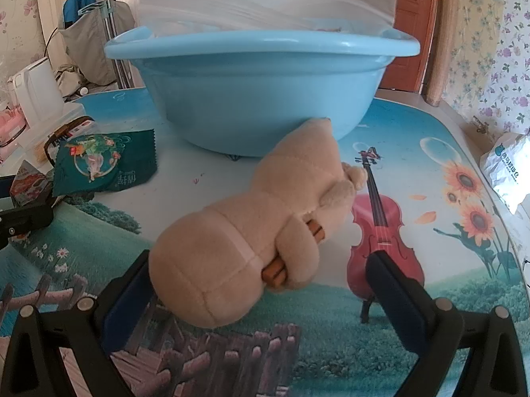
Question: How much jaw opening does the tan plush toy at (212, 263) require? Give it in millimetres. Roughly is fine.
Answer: The true width of the tan plush toy at (212, 263) is 42 millimetres.

